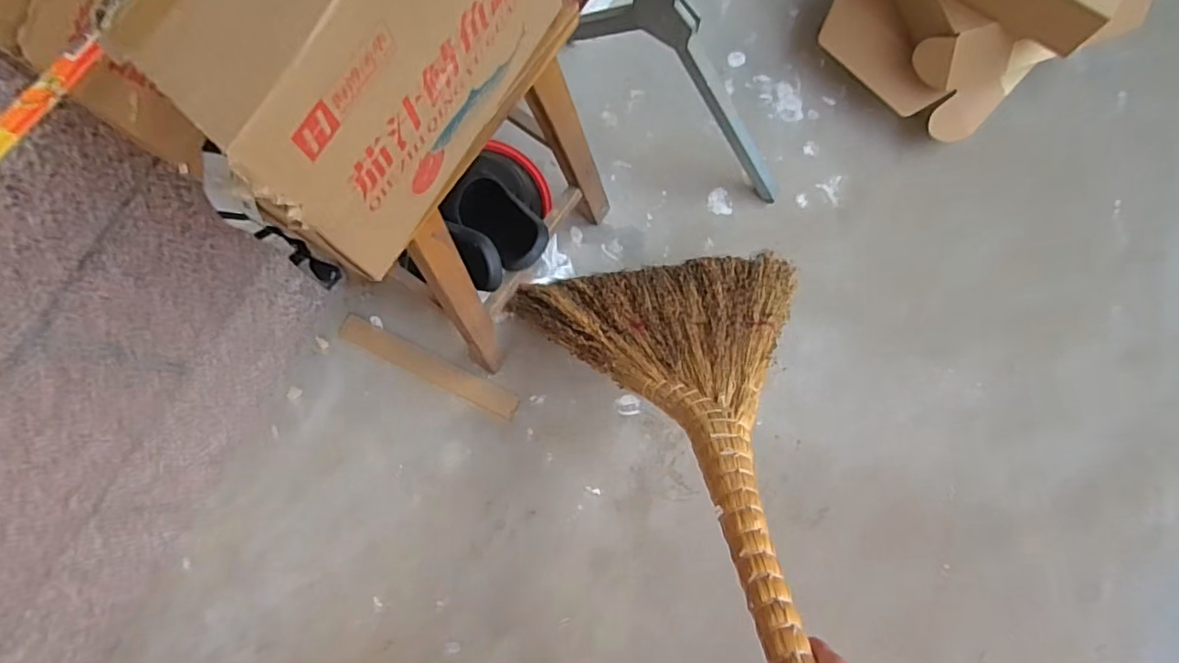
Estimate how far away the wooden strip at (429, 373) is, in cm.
92.2
